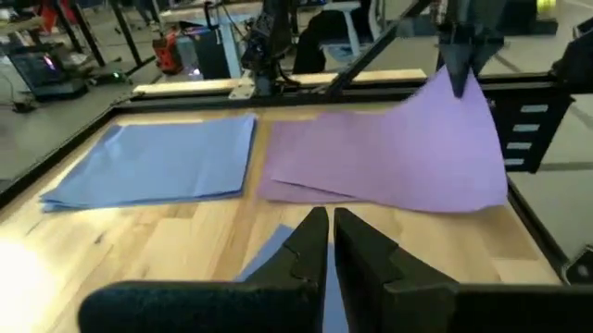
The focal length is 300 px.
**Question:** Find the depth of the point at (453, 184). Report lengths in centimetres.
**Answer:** 40.1cm.

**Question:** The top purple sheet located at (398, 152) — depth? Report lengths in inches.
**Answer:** The camera is 18.9in from the top purple sheet located at (398, 152).

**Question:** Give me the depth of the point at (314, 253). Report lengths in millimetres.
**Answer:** Approximately 69mm.

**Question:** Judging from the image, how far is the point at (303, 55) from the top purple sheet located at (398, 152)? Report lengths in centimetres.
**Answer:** I get 197.9cm.

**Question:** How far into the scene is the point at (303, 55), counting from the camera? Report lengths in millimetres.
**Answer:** Around 2268mm.

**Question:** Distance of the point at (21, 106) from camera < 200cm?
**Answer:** nope

